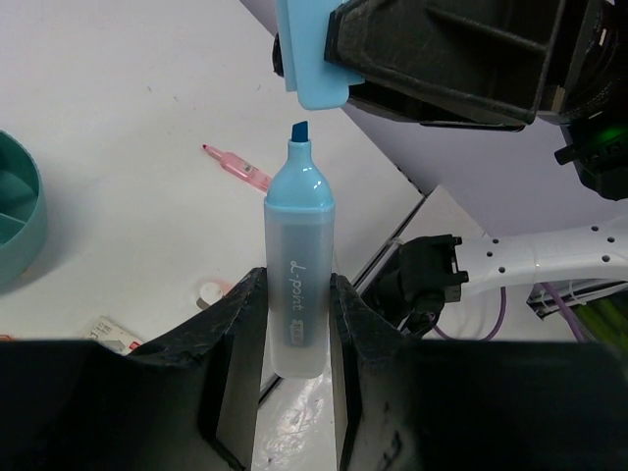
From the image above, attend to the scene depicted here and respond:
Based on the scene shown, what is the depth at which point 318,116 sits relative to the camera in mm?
683

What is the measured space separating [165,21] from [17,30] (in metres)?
0.205

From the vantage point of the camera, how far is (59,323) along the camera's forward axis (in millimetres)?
377

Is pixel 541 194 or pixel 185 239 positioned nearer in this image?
pixel 185 239

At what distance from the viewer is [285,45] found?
10.8cm

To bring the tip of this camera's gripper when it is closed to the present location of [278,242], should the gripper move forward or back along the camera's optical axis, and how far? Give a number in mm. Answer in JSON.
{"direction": "back", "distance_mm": 19}

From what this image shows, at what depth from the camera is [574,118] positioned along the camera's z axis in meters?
0.221

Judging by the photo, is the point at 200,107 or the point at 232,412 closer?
the point at 232,412

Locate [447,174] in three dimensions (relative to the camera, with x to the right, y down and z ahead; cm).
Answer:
(25.1, -12.1, 72.0)

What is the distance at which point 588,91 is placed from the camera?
0.634 ft

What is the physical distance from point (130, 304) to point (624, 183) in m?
0.442

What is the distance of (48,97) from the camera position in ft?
1.539

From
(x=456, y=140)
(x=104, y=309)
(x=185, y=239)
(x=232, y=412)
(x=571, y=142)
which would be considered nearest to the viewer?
(x=232, y=412)

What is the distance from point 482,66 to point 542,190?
0.609 metres

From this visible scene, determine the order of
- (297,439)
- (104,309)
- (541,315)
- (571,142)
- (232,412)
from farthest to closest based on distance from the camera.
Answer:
(541,315), (297,439), (104,309), (571,142), (232,412)

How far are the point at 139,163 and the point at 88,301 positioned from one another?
0.610 feet

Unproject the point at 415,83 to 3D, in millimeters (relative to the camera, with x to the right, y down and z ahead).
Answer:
(30, -46, 113)

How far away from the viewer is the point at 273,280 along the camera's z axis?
0.461ft

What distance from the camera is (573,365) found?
33mm

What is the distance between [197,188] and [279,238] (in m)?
0.413

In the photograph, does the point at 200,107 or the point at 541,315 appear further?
the point at 541,315

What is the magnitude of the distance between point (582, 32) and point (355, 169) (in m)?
0.537

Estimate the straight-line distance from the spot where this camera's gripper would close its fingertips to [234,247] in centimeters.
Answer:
36.3

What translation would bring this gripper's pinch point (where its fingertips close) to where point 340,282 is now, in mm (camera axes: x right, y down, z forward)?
(15, -2, -18)

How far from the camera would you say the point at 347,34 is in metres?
0.099

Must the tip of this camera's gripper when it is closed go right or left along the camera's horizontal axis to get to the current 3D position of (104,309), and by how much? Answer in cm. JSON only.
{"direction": "left", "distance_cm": 21.4}

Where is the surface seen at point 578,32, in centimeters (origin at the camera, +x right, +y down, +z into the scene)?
(9.3, -7.3, 13.5)
